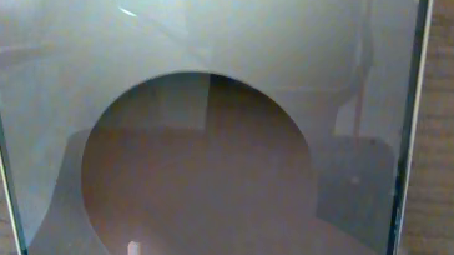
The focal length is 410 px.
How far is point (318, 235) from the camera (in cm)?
9.0
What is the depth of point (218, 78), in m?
0.08
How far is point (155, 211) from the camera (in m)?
0.09
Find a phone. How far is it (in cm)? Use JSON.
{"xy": [201, 70], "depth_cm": 7.8}
